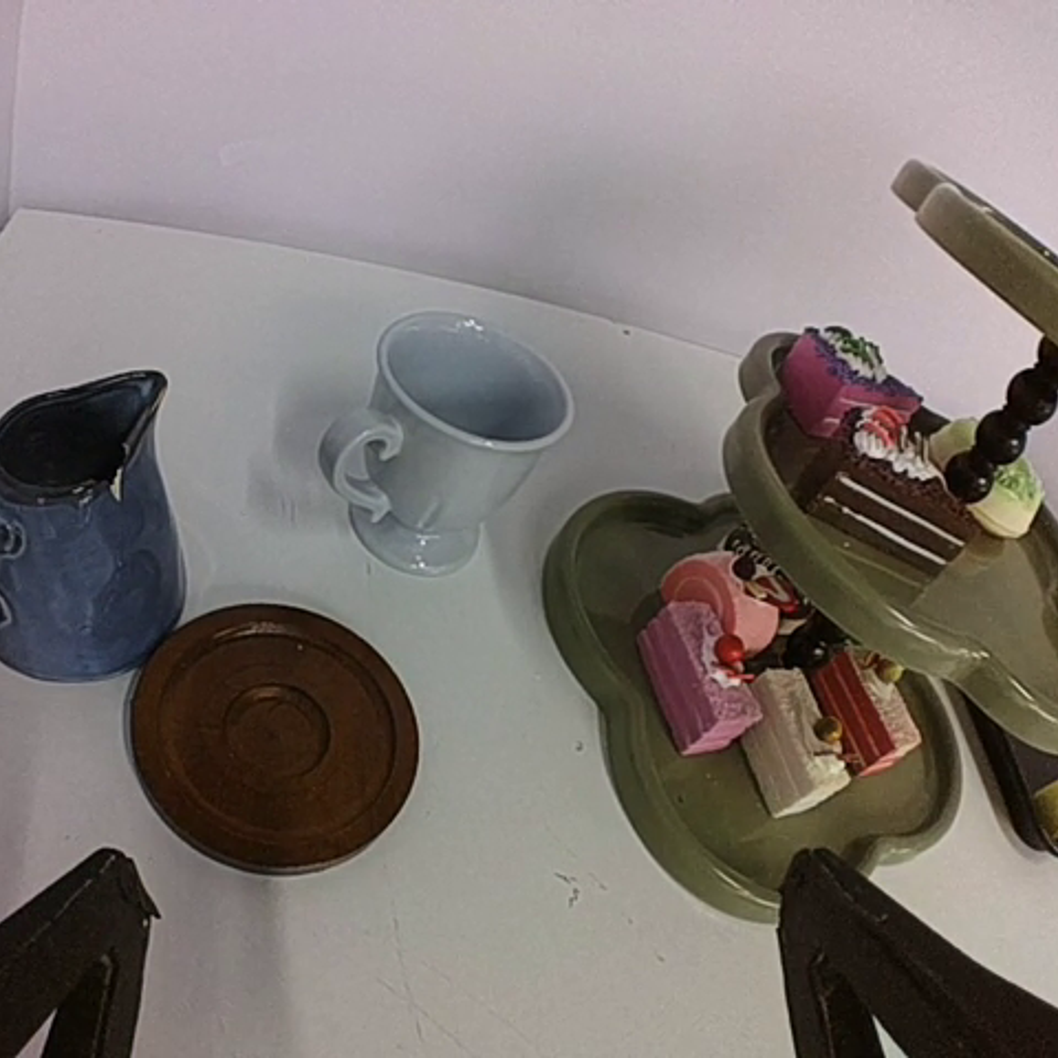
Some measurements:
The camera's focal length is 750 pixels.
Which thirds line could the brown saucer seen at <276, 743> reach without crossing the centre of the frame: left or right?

Left

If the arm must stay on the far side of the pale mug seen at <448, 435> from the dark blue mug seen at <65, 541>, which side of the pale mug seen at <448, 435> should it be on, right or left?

Right

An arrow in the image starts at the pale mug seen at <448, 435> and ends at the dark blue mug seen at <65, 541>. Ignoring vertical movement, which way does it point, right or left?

Left

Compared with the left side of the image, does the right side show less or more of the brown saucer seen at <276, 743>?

Less

